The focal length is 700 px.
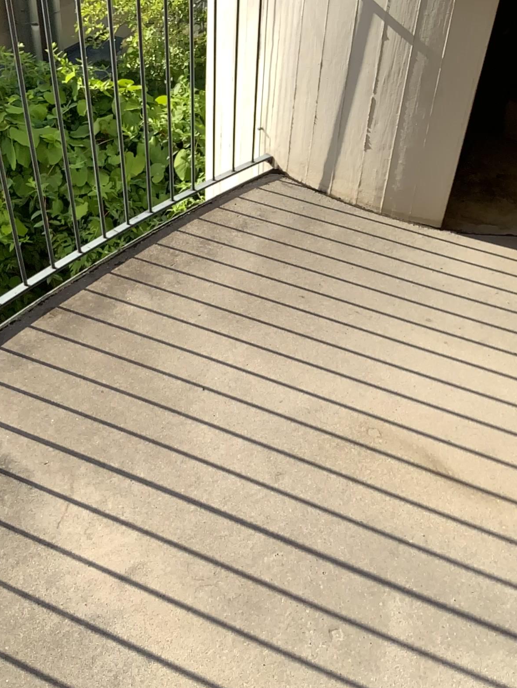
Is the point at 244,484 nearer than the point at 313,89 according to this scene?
Yes

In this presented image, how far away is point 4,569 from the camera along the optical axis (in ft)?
5.24

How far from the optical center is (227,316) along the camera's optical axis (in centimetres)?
237

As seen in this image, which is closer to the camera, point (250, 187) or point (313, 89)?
point (313, 89)

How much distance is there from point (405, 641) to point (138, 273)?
1.55m

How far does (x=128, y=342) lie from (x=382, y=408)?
814mm

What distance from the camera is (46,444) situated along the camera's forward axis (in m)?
1.88

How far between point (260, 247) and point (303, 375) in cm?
73

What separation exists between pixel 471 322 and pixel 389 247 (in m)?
0.52

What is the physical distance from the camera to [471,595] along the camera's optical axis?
5.32 feet

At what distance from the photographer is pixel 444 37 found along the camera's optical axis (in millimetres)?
2489

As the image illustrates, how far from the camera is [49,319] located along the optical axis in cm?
230

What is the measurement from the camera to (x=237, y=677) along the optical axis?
1442 millimetres

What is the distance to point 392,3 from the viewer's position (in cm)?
251

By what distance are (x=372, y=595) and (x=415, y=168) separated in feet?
5.92

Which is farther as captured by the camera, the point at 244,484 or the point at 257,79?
the point at 257,79

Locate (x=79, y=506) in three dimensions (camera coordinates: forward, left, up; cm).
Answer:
(174, 44, -40)

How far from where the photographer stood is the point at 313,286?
8.33 ft

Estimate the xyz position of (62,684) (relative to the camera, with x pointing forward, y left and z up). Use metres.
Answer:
(1.41, 0.38, -0.67)

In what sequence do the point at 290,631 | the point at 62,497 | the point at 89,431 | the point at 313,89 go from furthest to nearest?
the point at 313,89 > the point at 89,431 > the point at 62,497 > the point at 290,631

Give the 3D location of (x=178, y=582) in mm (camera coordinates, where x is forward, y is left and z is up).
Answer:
(1601, 180, -535)

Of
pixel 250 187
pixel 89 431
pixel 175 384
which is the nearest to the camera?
pixel 89 431

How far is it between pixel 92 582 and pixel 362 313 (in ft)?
4.23
